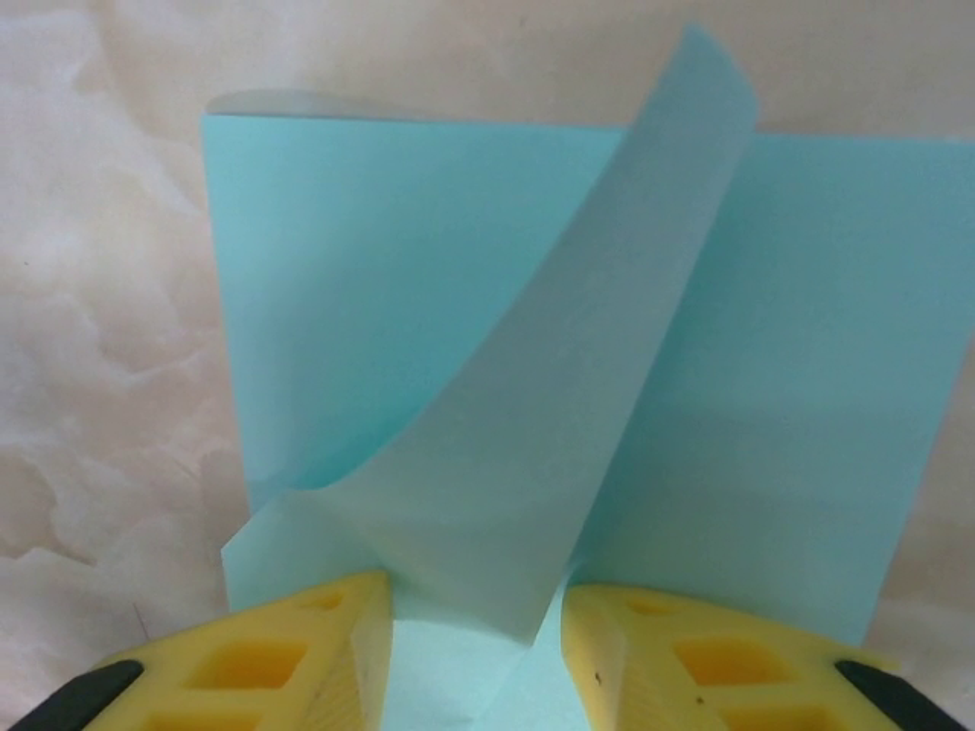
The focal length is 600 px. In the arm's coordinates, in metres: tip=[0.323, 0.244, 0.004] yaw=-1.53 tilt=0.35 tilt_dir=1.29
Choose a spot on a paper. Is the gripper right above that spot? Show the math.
Paper: pixel (442, 364)
Where the gripper would land: (492, 598)
Gap right in the picture: about -0.007 m
Gap up in the picture: about 0.038 m
Picture right, in the arm's axes = (cos(yaw), sin(yaw)) = (cos(-1.53), sin(-1.53)) = (0.041, -0.999)
Picture up, in the arm's axes = (-sin(yaw), cos(yaw)) = (0.999, 0.041)
Move = gap right * picture right + gap up * picture up = -0.007 * (0.041, -0.999) + 0.038 * (0.999, 0.041) = (0.038, 0.009) m
Goal = tip + move = (0.323, 0.244) + (0.038, 0.009) = (0.361, 0.253) m
Distance to move = sqrt(0.038^2 + 0.009^2) = 0.039 m
Lined up (within 0.02 m)? 0.039 >= 0.02, so no
